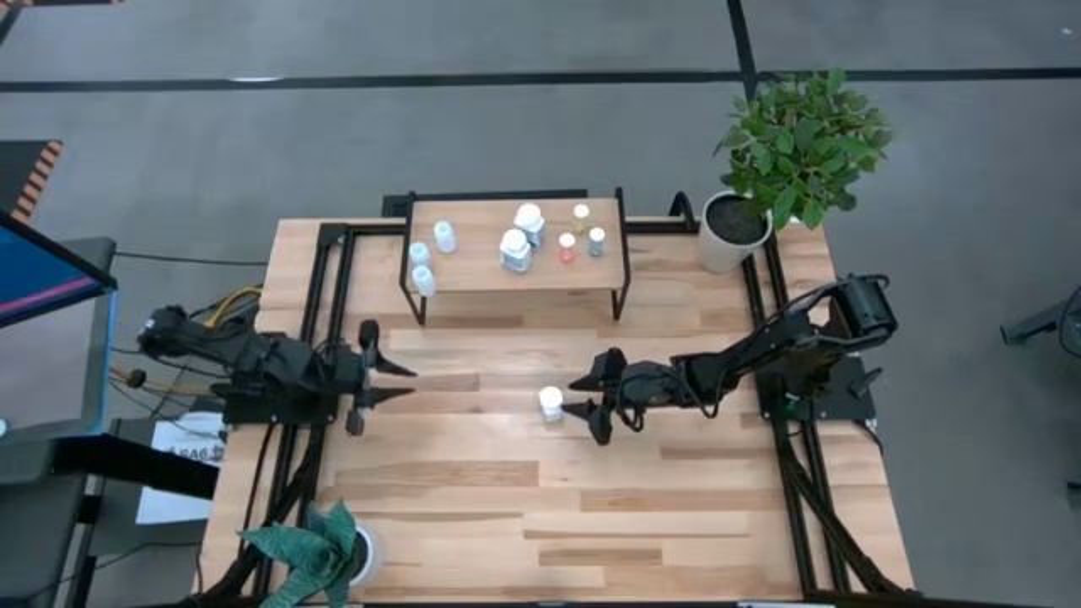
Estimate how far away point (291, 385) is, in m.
0.843
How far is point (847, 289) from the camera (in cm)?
68.6
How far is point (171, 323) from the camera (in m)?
0.878
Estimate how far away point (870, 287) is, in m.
0.676
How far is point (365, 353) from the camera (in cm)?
87.7
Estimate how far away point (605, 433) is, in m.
0.863
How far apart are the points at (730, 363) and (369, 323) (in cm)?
56.9
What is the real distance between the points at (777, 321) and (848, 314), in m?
0.083
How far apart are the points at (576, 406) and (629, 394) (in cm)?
9.6
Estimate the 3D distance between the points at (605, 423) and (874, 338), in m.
0.397
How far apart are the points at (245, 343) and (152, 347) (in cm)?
20.4
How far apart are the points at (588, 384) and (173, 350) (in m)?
0.733
